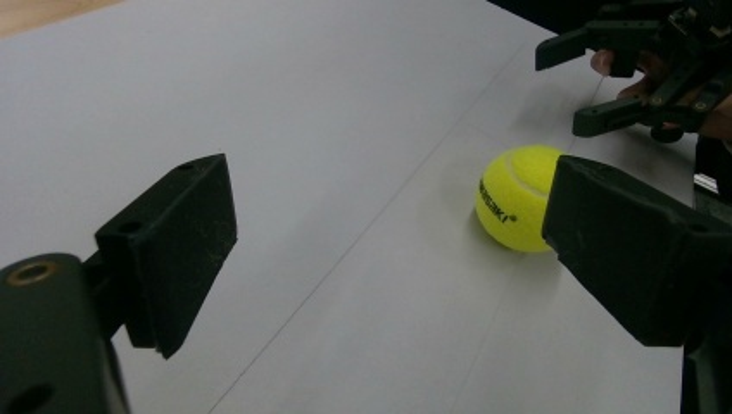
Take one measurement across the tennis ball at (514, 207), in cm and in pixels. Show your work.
True size ≈ 5.9 cm
Endpoints: (509, 246), (522, 147)
Size in the image = √((522 − 509)² + (246 − 147)²) = 100 px
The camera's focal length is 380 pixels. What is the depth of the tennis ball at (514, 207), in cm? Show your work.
Distance = focal length × true size ÷ size in the image = 380 × 5.9 ÷ 100 = 22.4 cm
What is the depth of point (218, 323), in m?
0.187
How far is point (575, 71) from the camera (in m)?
0.417
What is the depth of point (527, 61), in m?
0.409
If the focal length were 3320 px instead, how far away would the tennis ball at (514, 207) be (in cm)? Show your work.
Distance = focal length × true size ÷ size in the image = 3320 × 5.9 ÷ 100 = 195.9 cm
